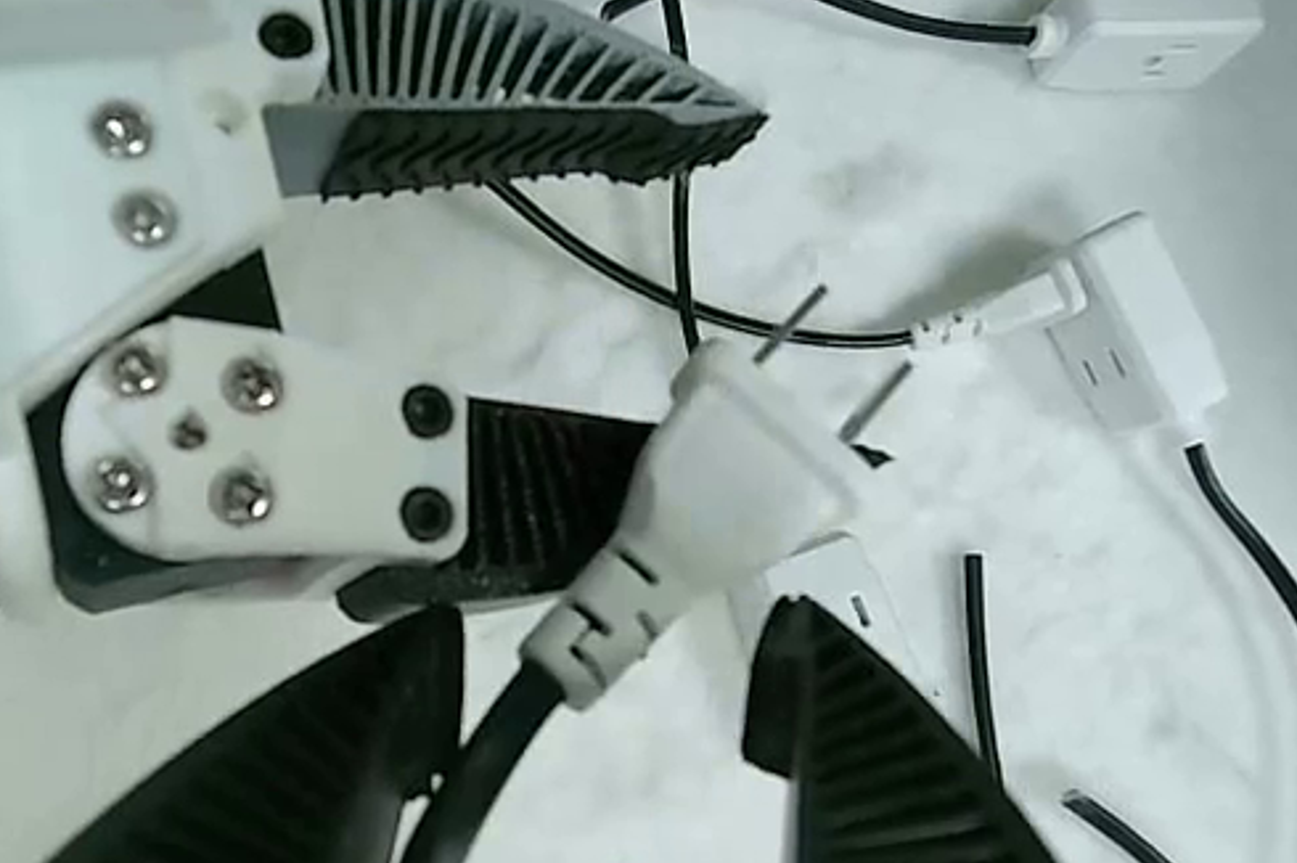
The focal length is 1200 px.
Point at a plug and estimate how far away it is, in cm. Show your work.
Position in the image: (1136, 350)
Edge pixels: (1083, 242), (1184, 444)
Size in pixels = sqrt((1184 - 1083)**2 + (444 - 242)**2) = 226 px
True size ~ 6.0 cm
Depth = focal length * true size / size in pixels = 1200 * 6.0 / 226 = 31.9 cm
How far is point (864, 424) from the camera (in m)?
0.292
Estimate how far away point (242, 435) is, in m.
0.116
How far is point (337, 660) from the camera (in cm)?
11.8
